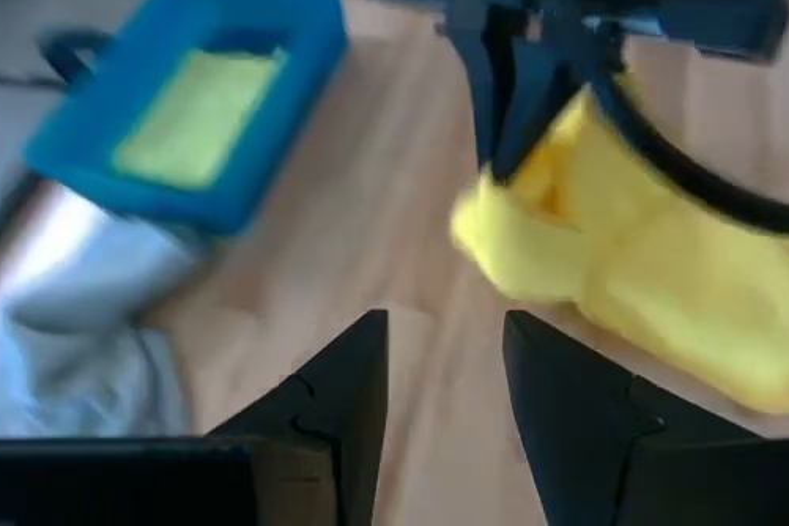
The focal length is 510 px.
> If you cut the photo in half but wanted to keep the part of the light blue towel at (81, 374), which half would you throw away, right or left?
A. left B. right
B
> In standard image coordinates, is the x value of the yellow towel at (725, 295) greater than half the image width?
A. no B. yes
B
> If an object at the centre and the yellow towel at (725, 295) were listed from right to left, would the yellow towel at (725, 295) be listed before or after the centre object?
A. before B. after
A
